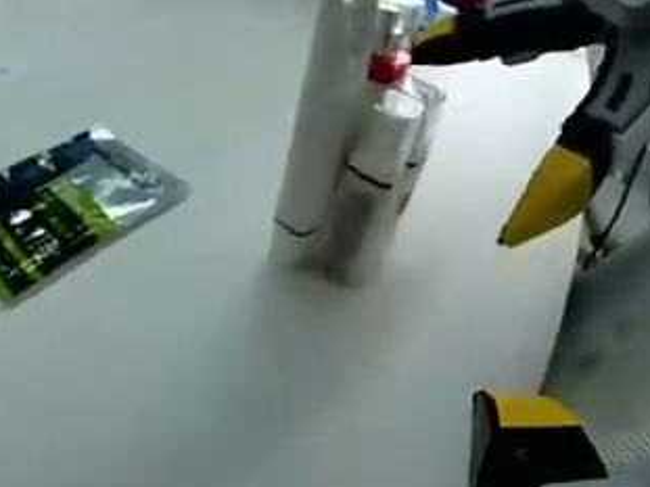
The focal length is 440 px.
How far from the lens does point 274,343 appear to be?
24.5 centimetres

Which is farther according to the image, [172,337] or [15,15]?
[15,15]

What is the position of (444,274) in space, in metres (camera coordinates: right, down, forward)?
(0.089, 0.024, 0.319)

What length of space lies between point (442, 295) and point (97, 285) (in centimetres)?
22.7

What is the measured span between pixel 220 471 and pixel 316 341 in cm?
9.4

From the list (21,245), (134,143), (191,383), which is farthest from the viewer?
(134,143)

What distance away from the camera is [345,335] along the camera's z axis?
0.262 m

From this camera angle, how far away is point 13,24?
1.637 ft

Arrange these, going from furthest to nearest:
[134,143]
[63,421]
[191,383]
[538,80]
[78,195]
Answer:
1. [538,80]
2. [134,143]
3. [78,195]
4. [191,383]
5. [63,421]

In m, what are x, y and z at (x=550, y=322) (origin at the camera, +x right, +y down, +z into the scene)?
(0.179, 0.063, 0.310)

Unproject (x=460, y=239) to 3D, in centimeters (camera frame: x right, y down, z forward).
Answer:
(11.3, -0.1, 35.3)

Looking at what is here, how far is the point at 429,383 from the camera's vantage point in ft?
0.823

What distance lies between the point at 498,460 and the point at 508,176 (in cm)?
42.2

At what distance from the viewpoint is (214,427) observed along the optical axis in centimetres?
20.1

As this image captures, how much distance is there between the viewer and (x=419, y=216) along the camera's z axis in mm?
360

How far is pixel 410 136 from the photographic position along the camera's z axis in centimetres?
22.0

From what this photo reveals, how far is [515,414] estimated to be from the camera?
95 millimetres

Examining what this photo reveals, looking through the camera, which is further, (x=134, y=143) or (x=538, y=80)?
(x=538, y=80)

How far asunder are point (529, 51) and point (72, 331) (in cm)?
32.0

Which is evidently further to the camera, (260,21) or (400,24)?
(260,21)

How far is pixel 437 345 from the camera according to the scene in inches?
10.72

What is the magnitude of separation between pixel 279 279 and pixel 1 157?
0.252m

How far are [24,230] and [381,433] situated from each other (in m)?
0.256
